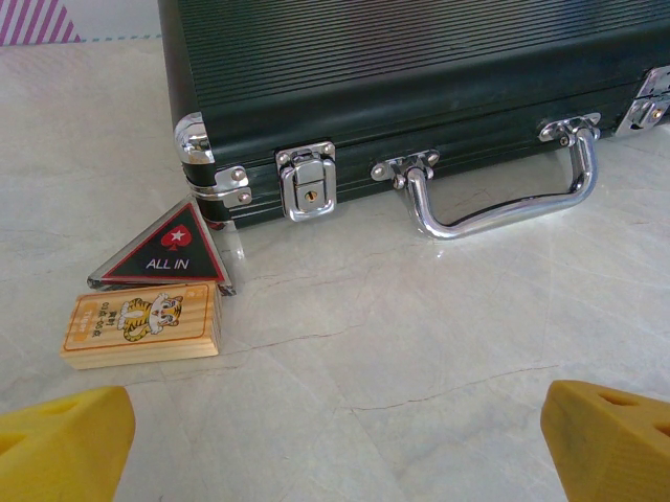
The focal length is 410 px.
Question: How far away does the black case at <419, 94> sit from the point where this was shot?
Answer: It's roughly 18.2 centimeters from the lens.

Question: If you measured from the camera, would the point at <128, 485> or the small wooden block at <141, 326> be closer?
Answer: I'd say the point at <128, 485>.

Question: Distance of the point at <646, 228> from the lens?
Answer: 20.8 centimeters or so.

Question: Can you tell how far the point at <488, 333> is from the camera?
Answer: The camera is 17.4 centimeters from the point at <488, 333>.

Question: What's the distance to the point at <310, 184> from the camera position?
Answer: Looks like 19.1 centimeters.

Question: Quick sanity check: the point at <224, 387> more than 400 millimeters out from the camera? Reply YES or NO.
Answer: NO.

